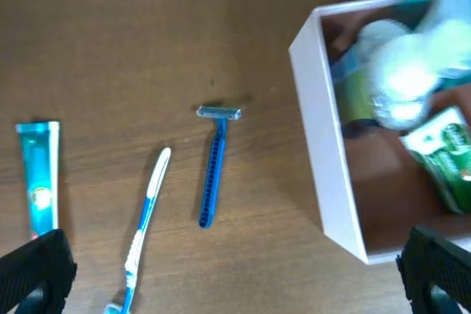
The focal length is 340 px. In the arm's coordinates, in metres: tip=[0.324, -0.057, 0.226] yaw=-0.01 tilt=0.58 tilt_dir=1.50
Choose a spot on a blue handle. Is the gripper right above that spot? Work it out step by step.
Blue handle: at (213, 172)
Going straight down, the gripper lands at: (228, 190)
Error right in the picture ≈ -0.014 m
Error up in the picture ≈ 0.017 m
Picture right, in the arm's axes = (cos(yaw), sin(yaw)) = (cos(-0.01), sin(-0.01)) = (1.000, -0.010)
Picture up, in the arm's axes = (-sin(yaw), cos(yaw)) = (0.010, 1.000)
Move = error right × picture right + error up × picture up = -0.014 × (1.000, -0.010) + 0.017 × (0.010, 1.000) = (-0.014, 0.017) m
Target = tip + move = (0.324, -0.057) + (-0.014, 0.017) = (0.310, -0.040) m
Length of the move = √((-0.014)² + 0.017²) = 0.022 m
Lined up (within 0.02 m)? 0.022 ≥ 0.02, so no
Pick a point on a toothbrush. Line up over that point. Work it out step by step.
Toothbrush: at (152, 188)
Going straight down, the gripper lands at: (228, 190)
Error right in the picture ≈ -0.070 m
Error up in the picture ≈ 0.002 m
Picture right, in the arm's axes = (cos(yaw), sin(yaw)) = (cos(-0.01), sin(-0.01)) = (1.000, -0.010)
Picture up, in the arm's axes = (-sin(yaw), cos(yaw)) = (0.010, 1.000)
Move = error right × picture right + error up × picture up = -0.070 × (1.000, -0.010) + 0.002 × (0.010, 1.000) = (-0.070, 0.003) m
Target = tip + move = (0.324, -0.057) + (-0.070, 0.003) = (0.254, -0.054) m
Length of the move = √((-0.070)² + 0.003²) = 0.070 m
Already lined up (within 0.02 m)? 0.070 ≥ 0.02, so no
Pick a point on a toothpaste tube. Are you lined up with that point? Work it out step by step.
Toothpaste tube: at (39, 133)
Going straight down, the gripper lands at: (228, 190)
Error right in the picture ≈ -0.177 m
Error up in the picture ≈ 0.052 m
Picture right, in the arm's axes = (cos(yaw), sin(yaw)) = (cos(-0.01), sin(-0.01)) = (1.000, -0.010)
Picture up, in the arm's axes = (-sin(yaw), cos(yaw)) = (0.010, 1.000)
Move = error right × picture right + error up × picture up = -0.177 × (1.000, -0.010) + 0.052 × (0.010, 1.000) = (-0.176, 0.054) m
Target = tip + move = (0.324, -0.057) + (-0.176, 0.054) = (0.148, -0.003) m
Length of the move = √((-0.176)² + 0.054²) = 0.184 m
Lined up (within 0.02 m)? 0.184 ≥ 0.02, so no
